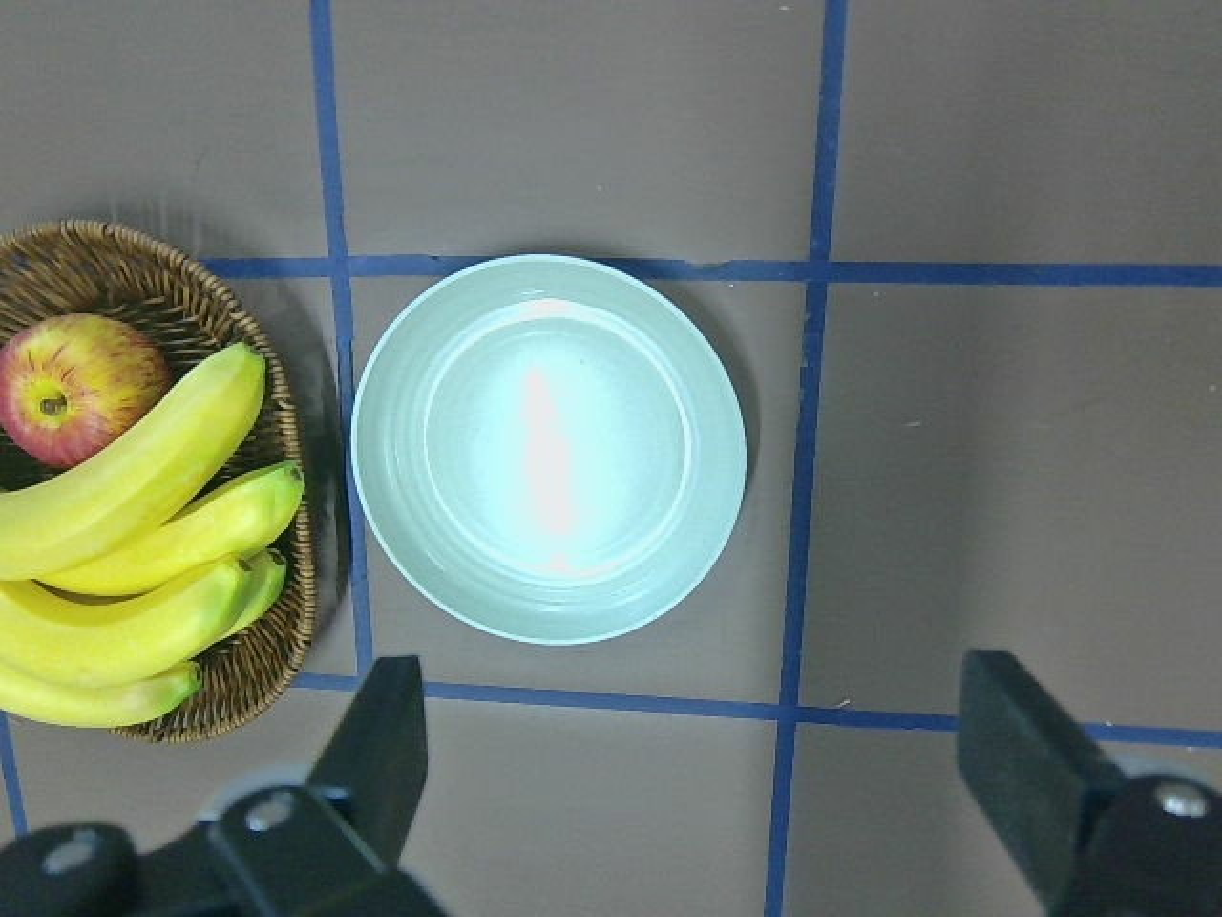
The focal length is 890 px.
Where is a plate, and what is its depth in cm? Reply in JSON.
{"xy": [548, 444], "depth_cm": 45.7}
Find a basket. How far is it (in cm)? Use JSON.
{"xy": [73, 266], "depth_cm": 44.3}
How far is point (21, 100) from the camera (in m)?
0.45
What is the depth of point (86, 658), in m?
0.43
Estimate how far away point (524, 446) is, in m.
0.46
